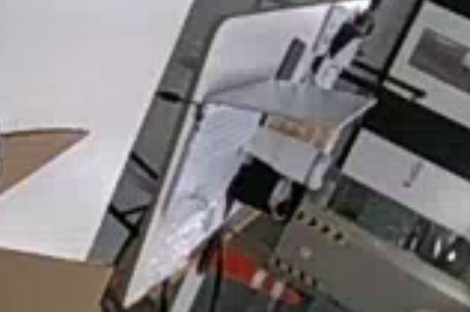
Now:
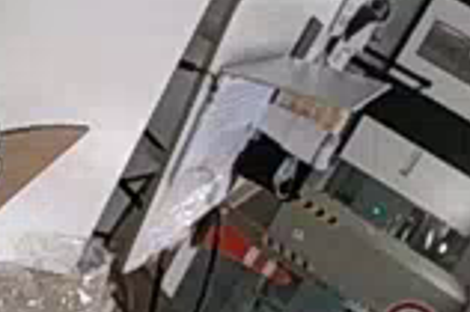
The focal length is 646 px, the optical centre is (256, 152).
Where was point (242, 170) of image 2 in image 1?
[237, 195]
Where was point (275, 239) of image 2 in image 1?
[282, 259]
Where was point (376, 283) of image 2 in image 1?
[387, 296]
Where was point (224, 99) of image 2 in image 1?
[210, 127]
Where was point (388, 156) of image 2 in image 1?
[389, 167]
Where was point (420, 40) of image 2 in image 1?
[411, 50]
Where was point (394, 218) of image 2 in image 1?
[400, 229]
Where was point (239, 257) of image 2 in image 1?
[247, 280]
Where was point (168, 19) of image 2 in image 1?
[137, 56]
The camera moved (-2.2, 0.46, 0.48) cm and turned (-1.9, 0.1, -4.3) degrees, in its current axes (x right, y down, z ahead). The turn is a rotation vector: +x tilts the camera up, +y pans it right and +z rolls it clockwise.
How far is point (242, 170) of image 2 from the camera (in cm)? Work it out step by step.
Same point in image 1: (237, 195)
Lens distortion: small
Corrected for the turn = (237, 195) rotated by (1.9, -0.1, 4.3) degrees = (234, 172)
Shift in x = 234 − 242 = -8 px, too small to triangulate
Depth by eye ≈ 163.2 cm
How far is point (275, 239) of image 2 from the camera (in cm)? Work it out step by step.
Same point in image 1: (282, 259)
Lens distortion: small
Corrected for the turn = (282, 259) rotated by (1.9, -0.1, 4.3) degrees = (273, 239)
Shift in x = 273 − 275 = -2 px, too small to triangulate
Depth by eye ≈ 858.5 cm
